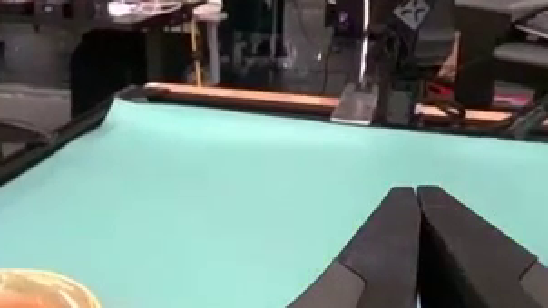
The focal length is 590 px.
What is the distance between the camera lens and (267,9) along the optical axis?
11.657 feet

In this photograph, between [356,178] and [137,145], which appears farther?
[137,145]

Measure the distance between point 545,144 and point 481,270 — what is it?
754 mm

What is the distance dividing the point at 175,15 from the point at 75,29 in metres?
0.401

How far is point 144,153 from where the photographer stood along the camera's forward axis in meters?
0.684

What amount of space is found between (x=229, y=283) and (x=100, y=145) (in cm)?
31.3

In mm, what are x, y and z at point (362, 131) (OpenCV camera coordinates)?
(117, -30, 769)

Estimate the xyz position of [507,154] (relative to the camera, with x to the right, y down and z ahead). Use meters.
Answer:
(0.291, 0.002, 0.705)

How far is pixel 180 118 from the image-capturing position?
79.3 centimetres

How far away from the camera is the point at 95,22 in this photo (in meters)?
2.094

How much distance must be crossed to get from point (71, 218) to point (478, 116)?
562mm

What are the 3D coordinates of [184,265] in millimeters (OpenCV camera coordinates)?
(-67, 85, 474)

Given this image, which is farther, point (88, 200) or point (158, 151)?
point (158, 151)

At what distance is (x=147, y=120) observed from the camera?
0.779 m

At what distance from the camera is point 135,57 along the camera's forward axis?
8.075 ft

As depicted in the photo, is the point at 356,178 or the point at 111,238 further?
the point at 356,178

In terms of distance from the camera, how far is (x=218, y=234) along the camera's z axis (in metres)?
0.518

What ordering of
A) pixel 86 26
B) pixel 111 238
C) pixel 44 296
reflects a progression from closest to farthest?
pixel 44 296
pixel 111 238
pixel 86 26

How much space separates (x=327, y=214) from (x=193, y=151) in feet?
0.685

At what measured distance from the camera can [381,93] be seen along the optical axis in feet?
2.533

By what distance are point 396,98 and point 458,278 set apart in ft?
2.326

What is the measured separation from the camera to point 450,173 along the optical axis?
646 mm

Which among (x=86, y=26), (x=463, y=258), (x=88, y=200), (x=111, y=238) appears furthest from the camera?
(x=86, y=26)
